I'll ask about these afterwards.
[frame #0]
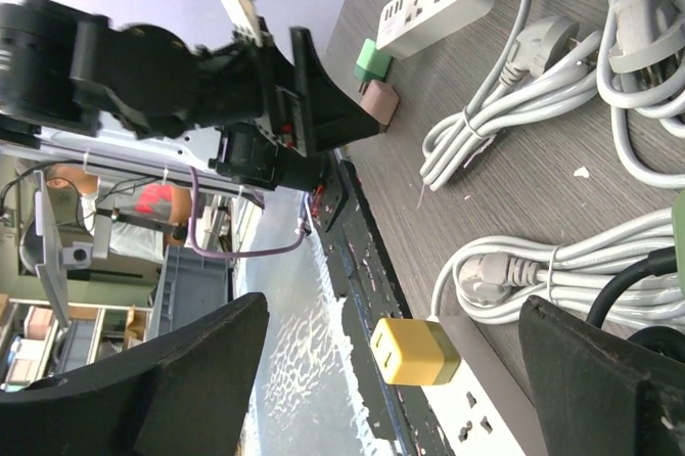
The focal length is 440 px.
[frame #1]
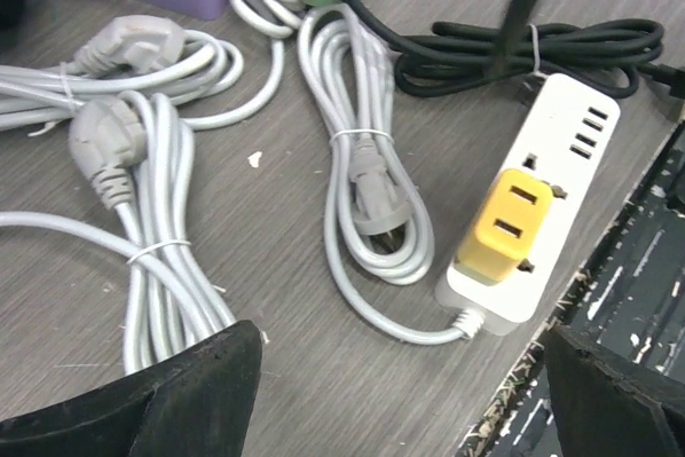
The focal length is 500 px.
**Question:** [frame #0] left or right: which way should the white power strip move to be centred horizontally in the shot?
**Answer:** left

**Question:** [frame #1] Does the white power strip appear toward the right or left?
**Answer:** right

